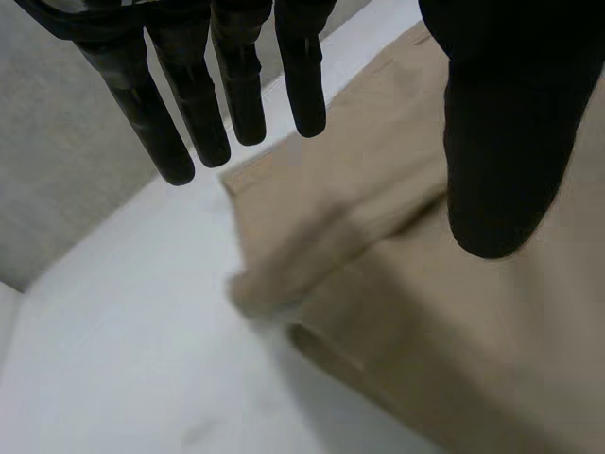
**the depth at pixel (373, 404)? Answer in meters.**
Roughly 0.19 m

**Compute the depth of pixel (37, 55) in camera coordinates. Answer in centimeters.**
Roughly 58 cm

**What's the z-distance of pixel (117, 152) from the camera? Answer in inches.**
Roughly 27 in

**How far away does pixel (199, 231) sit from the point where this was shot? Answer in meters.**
Roughly 0.44 m

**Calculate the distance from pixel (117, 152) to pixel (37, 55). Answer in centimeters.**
Roughly 18 cm

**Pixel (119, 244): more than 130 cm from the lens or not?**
No

